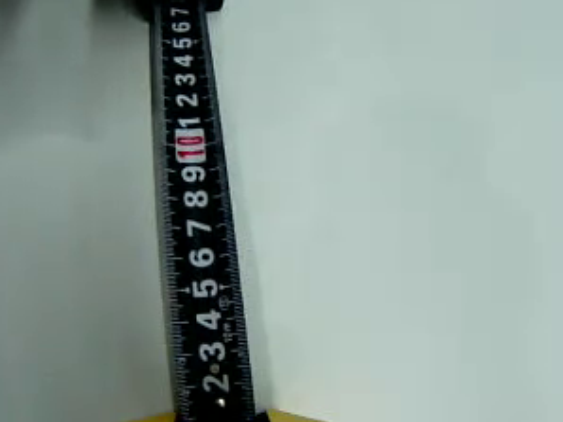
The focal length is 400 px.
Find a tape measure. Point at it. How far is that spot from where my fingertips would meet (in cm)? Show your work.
Where the fingertips would meet: at (238, 409), depth ≈ 12.5 cm
Tape measure: at (201, 263), depth ≈ 12.2 cm
Ahead = object depth - fingertip depth = 12.2 - 12.5 = -0.3 cm
Right of the fingertips ≈ -1.2 cm
Down from the fingertips ≈ -5.0 cm
Total distance = √(ahead² + right² + down²) = √((-0.3)² + (-1.2)² + (-5.0)²) = 5.2 cm
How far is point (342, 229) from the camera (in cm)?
14.0
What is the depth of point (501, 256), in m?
0.135
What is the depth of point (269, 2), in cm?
16.9
